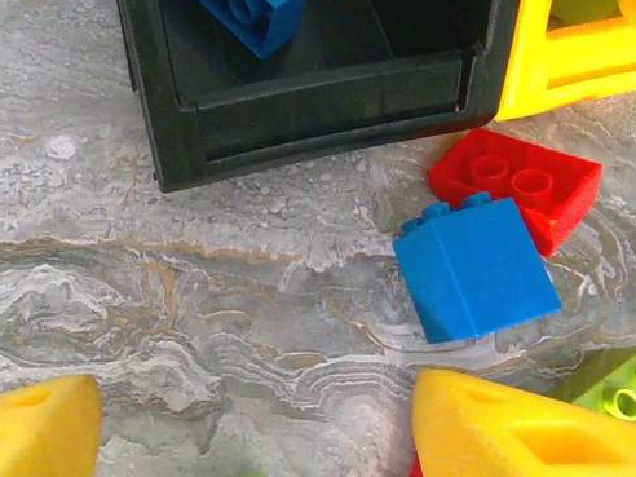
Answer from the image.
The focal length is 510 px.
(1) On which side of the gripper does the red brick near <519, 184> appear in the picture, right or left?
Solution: Right
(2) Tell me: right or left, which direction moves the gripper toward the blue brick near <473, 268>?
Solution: Right
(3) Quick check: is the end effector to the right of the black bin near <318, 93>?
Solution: No
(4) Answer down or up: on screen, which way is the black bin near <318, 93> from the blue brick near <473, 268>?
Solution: Up
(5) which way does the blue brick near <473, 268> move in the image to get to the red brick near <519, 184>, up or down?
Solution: Up
